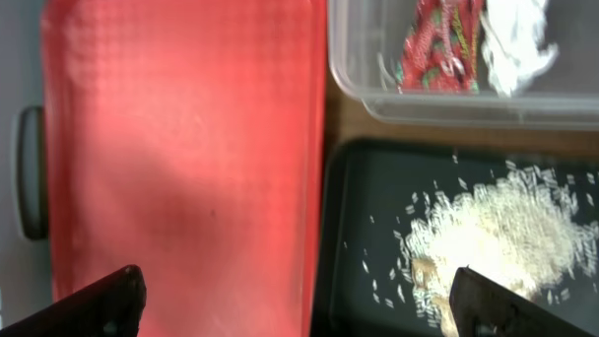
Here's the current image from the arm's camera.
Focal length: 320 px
What is the Euclidean distance between the point at <47, 213> and the point at <569, 47>? Report lengths in inches. Number only.
Answer:
20.0
Not the pixel distance, the real one: how far is the point at <449, 49> from the point at <523, 44>? Report lengths in inches. Number only.
Answer:
1.7
How far into the scene is the point at <523, 44>, counting from the camera? Report lengths in inches. Number only.
Answer:
8.0
